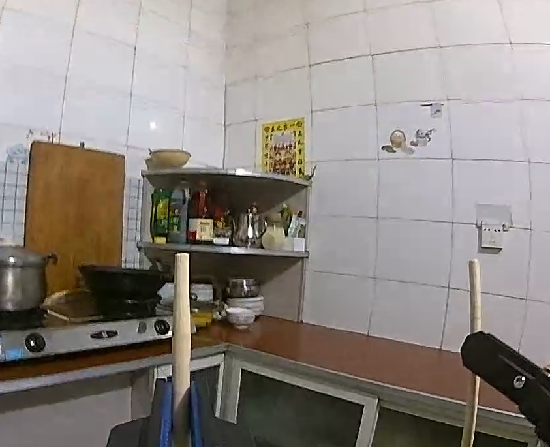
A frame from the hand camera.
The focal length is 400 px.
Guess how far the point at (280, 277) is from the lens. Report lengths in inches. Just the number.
74.2

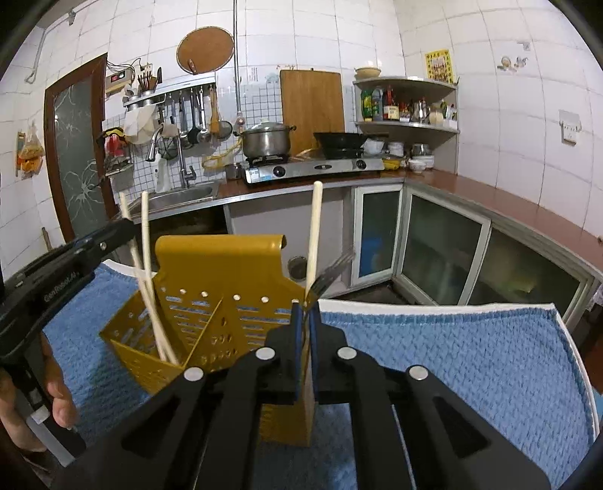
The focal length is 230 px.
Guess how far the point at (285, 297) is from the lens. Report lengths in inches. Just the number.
6.3

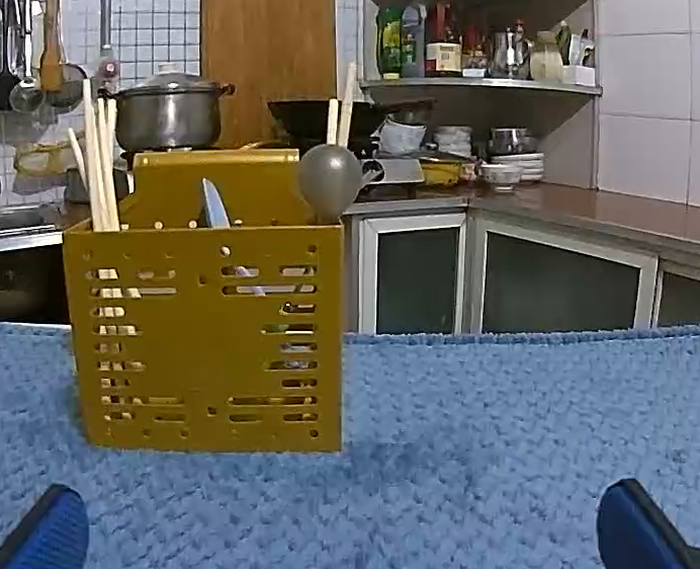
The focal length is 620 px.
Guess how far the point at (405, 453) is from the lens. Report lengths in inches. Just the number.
13.6

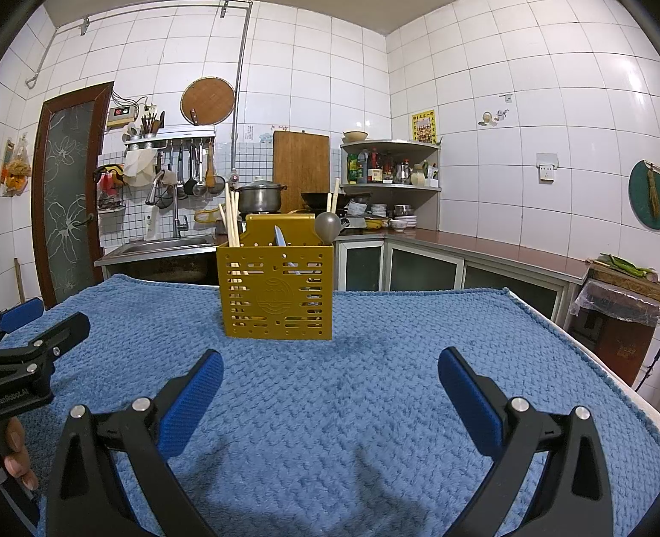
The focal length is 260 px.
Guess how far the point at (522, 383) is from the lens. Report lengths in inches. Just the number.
8.9

